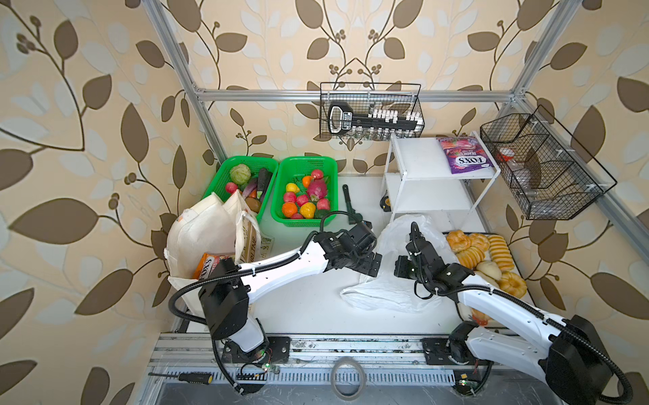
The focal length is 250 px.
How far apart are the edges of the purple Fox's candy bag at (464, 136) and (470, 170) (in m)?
0.139
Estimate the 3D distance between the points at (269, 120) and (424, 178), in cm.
66.4
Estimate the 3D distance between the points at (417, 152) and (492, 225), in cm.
56.4
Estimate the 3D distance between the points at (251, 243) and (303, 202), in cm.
30.3
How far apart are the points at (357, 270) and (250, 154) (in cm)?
78.2
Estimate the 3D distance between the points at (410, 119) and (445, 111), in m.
0.252
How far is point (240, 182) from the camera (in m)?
1.128
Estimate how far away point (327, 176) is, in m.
1.200
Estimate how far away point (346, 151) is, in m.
1.150
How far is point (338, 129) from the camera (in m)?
0.885
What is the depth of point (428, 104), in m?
0.981
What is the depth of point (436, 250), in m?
0.912
